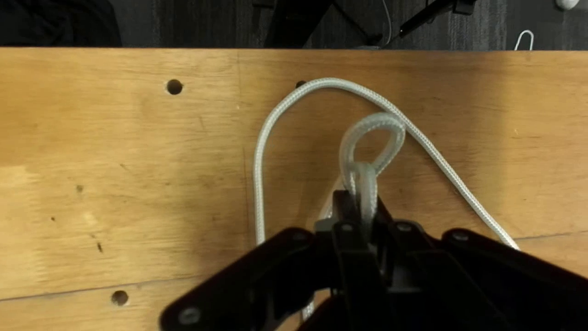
Q: Give me the depth of pixel x=73, y=311. [millimetres] Answer in JSON.
A: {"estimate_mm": 201}
Q: What's the straight distance from pixel x=528, y=26 over to pixel x=497, y=255, in millimetres? Answer in JSON.
A: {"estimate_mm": 1478}
Q: Which is the more faraway one, pixel x=497, y=255 or pixel x=162, y=109? Answer in JSON.
A: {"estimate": "pixel x=162, y=109"}
Q: What depth does the camera see pixel x=507, y=226 at, in millimetres? Answer in JSON.
A: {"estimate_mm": 255}
Q: Pixel x=528, y=26 — depth, in millimetres? Answer in JSON.
A: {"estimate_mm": 1236}
